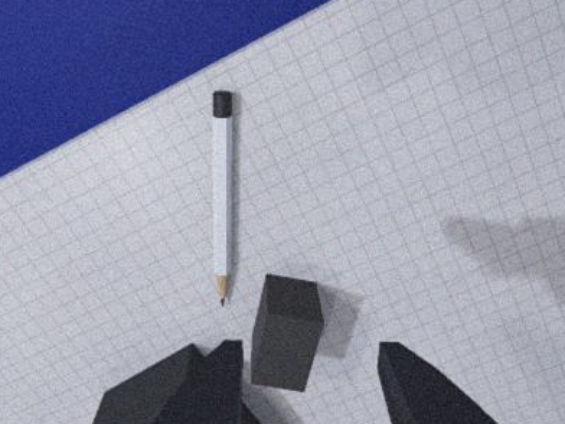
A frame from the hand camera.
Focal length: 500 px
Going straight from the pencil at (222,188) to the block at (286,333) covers 7.8 centimeters.
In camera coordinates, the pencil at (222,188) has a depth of 24.9 centimeters.
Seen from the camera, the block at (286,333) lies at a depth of 25.0 centimeters.
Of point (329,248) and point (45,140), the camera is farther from point (45,140).
